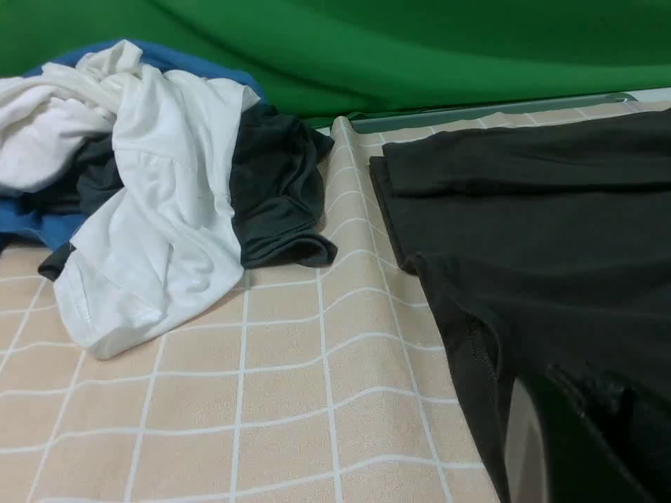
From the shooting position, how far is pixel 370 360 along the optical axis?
328 millimetres

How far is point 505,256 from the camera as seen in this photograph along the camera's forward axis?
1.351 ft

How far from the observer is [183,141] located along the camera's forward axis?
45.7cm

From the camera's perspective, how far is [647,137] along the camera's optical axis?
1.666 ft

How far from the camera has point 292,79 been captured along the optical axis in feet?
2.056

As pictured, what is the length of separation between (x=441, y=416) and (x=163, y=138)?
283 mm

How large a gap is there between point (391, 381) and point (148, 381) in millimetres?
133

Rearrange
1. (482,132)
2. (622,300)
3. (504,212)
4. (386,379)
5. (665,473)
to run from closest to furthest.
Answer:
(665,473) → (386,379) → (622,300) → (504,212) → (482,132)

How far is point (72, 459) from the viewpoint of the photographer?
11.88 inches

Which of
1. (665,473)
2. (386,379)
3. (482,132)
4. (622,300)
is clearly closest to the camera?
(665,473)

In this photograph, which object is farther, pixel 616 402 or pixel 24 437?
pixel 24 437

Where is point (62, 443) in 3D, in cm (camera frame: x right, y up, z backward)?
(-13.5, -9.5, -31.1)

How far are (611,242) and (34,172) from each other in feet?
1.359

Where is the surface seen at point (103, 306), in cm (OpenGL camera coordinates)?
(-14.1, -3.3, -38.1)

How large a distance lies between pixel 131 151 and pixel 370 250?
0.613 ft

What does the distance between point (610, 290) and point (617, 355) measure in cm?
5.5

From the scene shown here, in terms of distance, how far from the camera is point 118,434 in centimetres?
31.4

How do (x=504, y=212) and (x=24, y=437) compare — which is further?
(x=504, y=212)

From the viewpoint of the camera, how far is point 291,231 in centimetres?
44.9

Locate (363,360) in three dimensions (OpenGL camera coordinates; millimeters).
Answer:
(15, -57, -332)

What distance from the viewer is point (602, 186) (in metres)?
0.472

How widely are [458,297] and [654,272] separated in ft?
0.376
